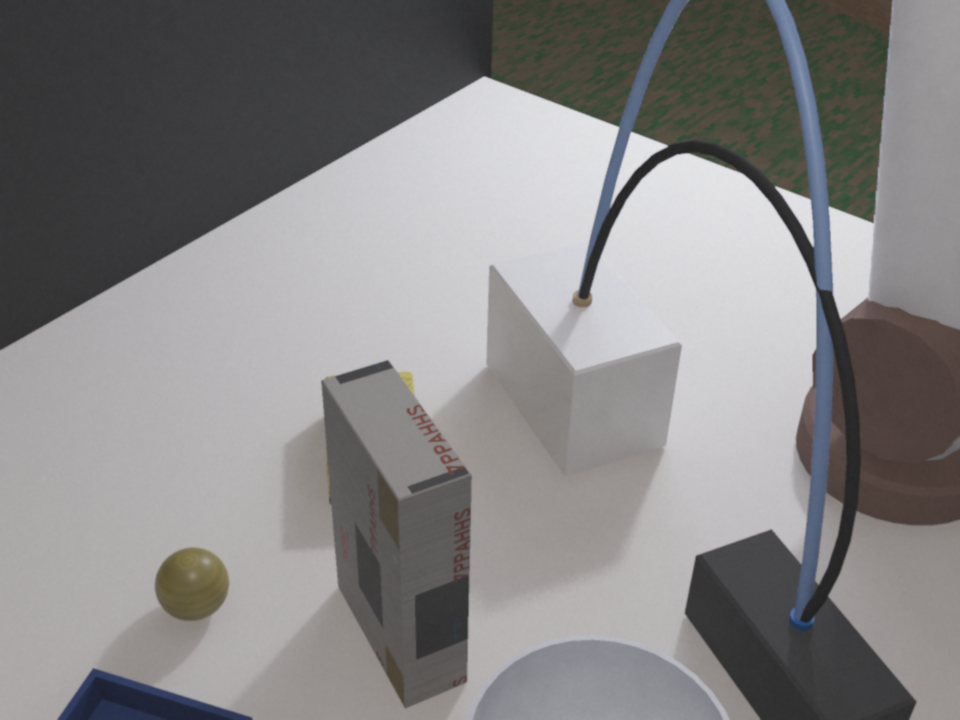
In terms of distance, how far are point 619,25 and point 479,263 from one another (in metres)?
2.258

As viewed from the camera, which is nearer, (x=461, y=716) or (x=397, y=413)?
(x=397, y=413)

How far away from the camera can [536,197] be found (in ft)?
3.590

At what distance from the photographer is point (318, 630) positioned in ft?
2.364

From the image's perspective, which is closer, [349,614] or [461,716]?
[461,716]

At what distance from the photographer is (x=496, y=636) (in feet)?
2.361

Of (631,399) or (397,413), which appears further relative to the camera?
(631,399)

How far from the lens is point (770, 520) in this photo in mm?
796

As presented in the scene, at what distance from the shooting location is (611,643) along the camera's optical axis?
0.658m

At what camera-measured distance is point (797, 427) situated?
0.860 m

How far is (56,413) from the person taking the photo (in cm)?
86.2

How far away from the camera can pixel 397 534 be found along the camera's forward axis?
0.592 meters

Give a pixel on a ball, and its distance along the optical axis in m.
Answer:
(192, 584), 0.697 m

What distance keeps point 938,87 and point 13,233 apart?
625 mm

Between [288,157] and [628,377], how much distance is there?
0.440 m

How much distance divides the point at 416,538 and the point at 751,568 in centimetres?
20.9

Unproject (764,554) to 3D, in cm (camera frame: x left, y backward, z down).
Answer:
(-16.2, -69.9, 11.1)

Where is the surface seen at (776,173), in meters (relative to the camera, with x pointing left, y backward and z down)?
(-0.620, -2.558, -0.390)
